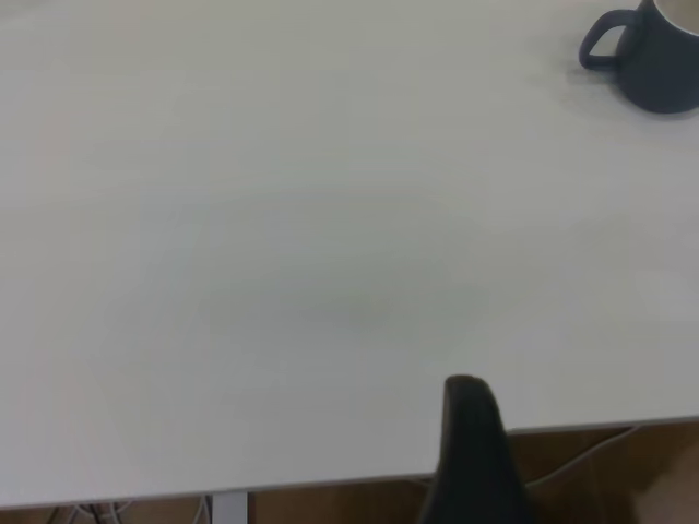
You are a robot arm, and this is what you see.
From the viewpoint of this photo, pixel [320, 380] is 47.9 cm away.
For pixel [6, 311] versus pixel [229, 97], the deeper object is pixel [229, 97].
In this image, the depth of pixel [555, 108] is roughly 58.1 cm.
